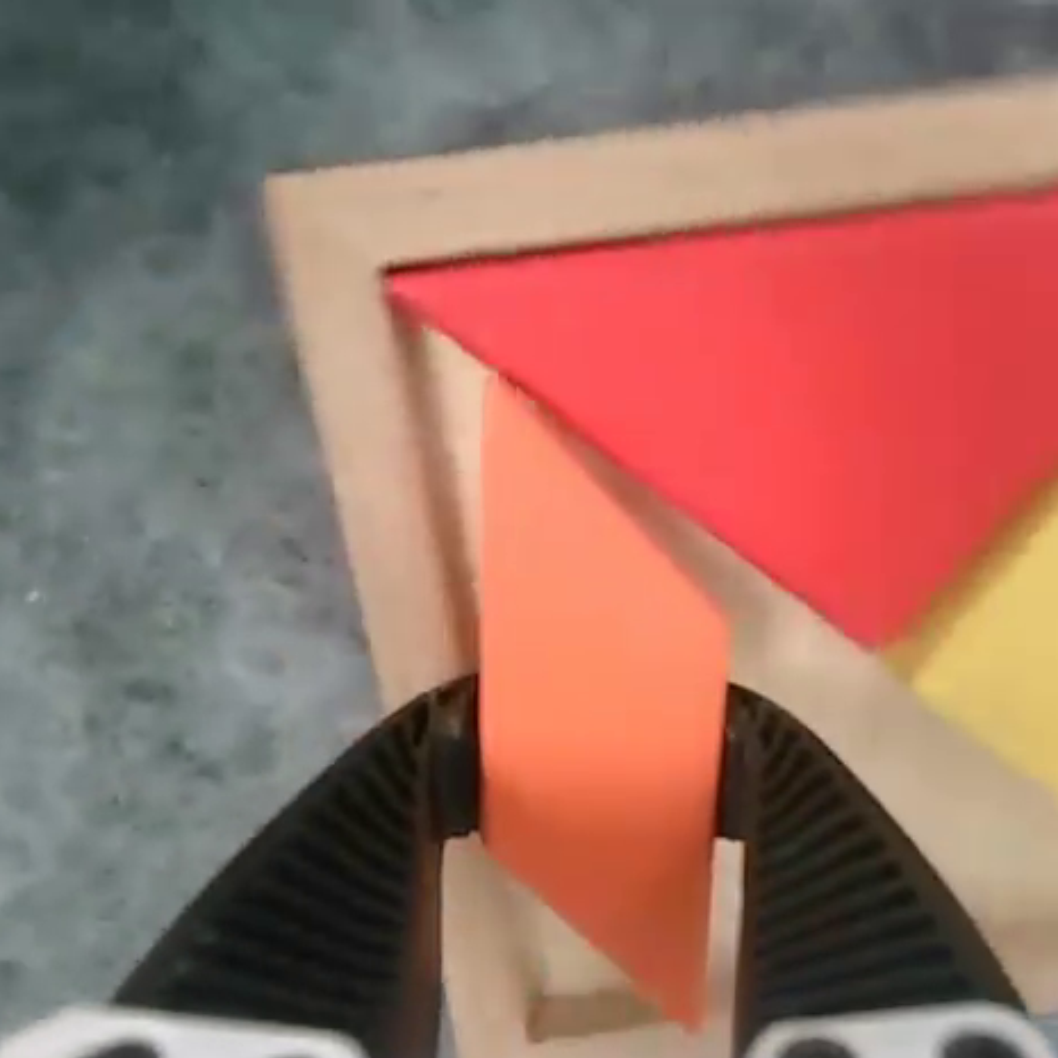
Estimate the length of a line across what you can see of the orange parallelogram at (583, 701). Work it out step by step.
Actual span ≈ 2.6 cm
Edges: (478, 701), (724, 701)
Span in the image = 724 - 478 = 246 px
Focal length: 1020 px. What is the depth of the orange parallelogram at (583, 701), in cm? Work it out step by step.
Depth = focal length · actual span / span in the image = 1020 · 2.6 / 246 = 10.8 cm
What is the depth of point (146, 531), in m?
0.115
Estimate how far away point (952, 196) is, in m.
0.105
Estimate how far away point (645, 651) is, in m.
0.110
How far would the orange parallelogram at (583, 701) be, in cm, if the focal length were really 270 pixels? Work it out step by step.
Depth = focal length · actual span / span in the image = 270 · 2.6 / 246 = 2.9 cm
